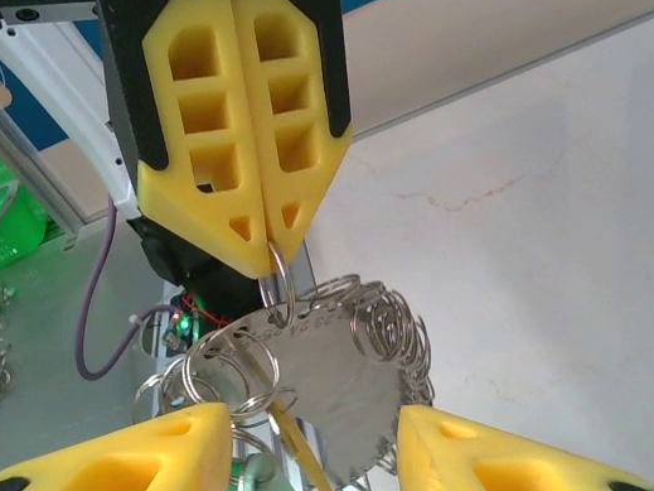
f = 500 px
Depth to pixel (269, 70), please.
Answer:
approx. 0.108 metres
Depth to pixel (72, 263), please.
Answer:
approx. 0.674 metres
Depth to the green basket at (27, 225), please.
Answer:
approx. 0.714 metres
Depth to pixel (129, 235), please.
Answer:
approx. 0.678 metres
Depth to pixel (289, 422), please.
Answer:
approx. 0.138 metres
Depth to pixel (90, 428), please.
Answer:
approx. 0.443 metres
